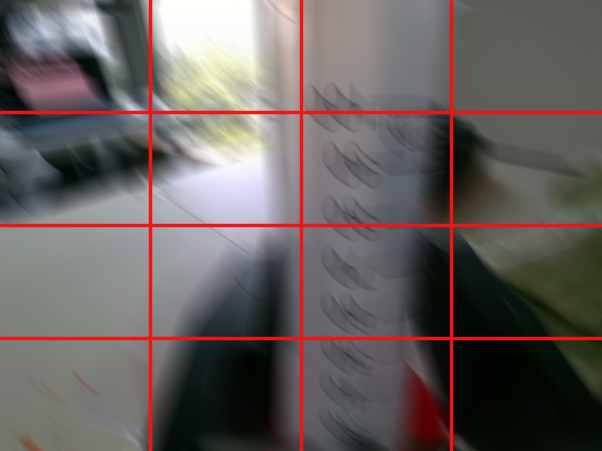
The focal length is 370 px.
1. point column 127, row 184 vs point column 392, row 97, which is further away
point column 127, row 184
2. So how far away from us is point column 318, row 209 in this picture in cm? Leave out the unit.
6.9
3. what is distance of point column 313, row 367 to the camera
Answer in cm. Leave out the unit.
8.0
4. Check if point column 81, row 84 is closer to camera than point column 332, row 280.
No
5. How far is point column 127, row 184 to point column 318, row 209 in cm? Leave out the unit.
57.3
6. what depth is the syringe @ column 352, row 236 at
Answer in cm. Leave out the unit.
6.9
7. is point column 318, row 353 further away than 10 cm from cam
No
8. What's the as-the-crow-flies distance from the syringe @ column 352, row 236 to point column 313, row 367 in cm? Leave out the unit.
3.2
